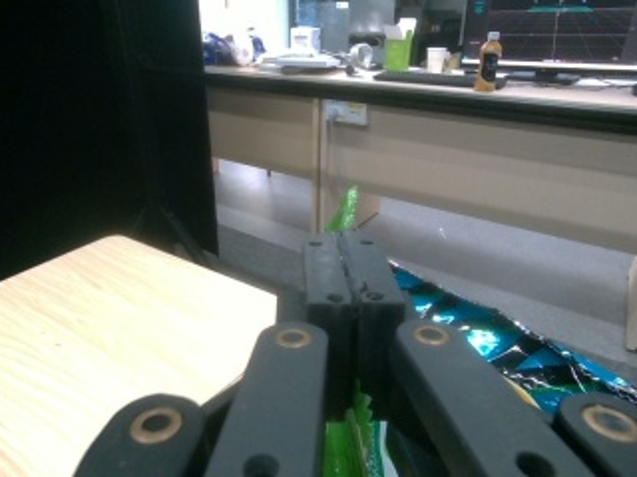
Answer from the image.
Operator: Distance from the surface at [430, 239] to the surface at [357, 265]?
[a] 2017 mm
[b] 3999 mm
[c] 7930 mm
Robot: [a] 2017 mm
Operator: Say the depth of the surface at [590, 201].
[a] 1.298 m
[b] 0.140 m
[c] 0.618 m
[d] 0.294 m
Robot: [a] 1.298 m
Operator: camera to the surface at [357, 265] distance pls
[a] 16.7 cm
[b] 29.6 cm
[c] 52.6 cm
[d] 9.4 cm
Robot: [d] 9.4 cm
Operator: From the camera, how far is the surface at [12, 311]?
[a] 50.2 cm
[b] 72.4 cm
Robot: [a] 50.2 cm
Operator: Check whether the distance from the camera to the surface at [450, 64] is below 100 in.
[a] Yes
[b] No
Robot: [a] Yes
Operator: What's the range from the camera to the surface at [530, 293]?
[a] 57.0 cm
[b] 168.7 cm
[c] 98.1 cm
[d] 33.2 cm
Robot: [b] 168.7 cm
